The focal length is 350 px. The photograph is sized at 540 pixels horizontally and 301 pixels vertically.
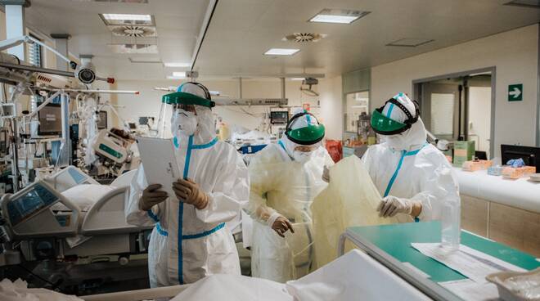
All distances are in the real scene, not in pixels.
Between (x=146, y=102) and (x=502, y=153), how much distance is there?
32.4 ft

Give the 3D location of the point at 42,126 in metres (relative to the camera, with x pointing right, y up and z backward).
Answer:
(-2.76, 0.29, -4.23)

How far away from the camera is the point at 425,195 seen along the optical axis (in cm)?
169

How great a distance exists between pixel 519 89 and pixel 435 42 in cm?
139

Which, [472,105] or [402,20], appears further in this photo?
[472,105]

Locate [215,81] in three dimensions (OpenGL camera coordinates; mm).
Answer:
(-1725, 2192, -11070)

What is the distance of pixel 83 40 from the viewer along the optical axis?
18.1 feet

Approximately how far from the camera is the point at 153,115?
10.8 metres

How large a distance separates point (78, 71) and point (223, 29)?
191 cm

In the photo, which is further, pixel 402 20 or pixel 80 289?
pixel 402 20

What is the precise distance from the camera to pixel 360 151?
269 inches

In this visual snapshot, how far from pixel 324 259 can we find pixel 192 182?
0.78 meters

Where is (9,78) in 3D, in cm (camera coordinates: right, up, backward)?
(-162, 44, -217)

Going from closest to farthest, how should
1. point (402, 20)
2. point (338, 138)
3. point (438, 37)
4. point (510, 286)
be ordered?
point (510, 286) < point (402, 20) < point (438, 37) < point (338, 138)

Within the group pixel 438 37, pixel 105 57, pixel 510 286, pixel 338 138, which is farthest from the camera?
pixel 338 138

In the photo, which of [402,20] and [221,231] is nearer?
[221,231]

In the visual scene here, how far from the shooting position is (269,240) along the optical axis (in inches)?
76.5

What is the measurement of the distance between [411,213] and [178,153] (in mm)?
1143

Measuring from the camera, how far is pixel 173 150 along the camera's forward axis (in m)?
1.26

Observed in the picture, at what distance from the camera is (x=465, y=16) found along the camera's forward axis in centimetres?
398

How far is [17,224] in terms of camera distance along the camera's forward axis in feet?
7.57

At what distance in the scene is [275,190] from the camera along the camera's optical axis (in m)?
2.06

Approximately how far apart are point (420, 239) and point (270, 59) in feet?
20.2
